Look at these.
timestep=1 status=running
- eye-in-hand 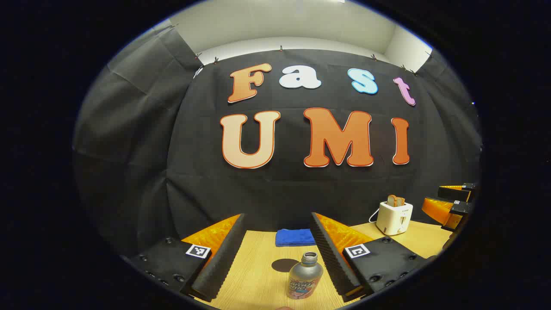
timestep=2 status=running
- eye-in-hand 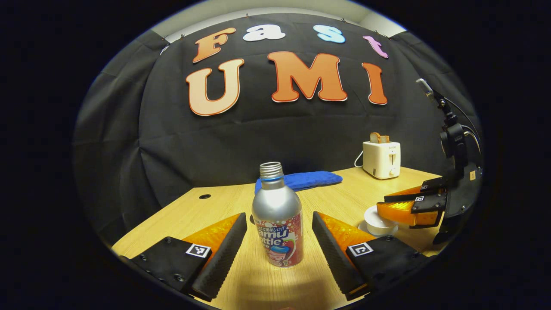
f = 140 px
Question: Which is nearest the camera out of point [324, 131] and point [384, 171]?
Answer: Point [384, 171]

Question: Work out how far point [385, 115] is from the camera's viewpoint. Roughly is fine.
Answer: Roughly 0.52 m

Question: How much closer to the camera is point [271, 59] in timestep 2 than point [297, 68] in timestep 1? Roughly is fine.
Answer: 0.15 m

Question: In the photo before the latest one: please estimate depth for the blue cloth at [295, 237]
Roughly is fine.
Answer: Roughly 0.50 m

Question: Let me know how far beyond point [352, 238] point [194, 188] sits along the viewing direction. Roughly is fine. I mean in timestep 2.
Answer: Roughly 0.55 m

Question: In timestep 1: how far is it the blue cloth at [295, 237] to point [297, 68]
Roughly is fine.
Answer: Roughly 0.99 m

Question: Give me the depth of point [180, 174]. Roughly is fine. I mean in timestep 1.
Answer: Roughly 0.64 m

